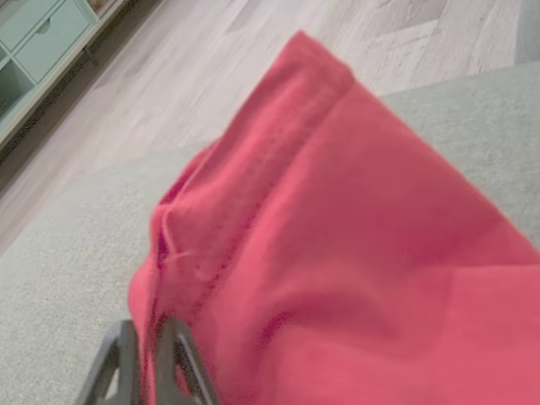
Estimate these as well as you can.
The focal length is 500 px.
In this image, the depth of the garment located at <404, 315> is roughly 125mm.
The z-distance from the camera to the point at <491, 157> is 237mm.
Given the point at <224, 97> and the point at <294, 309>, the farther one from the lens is the point at <224, 97>.
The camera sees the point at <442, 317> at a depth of 129mm.
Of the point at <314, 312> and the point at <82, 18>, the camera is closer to the point at <314, 312>.
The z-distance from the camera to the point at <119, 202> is 397mm.
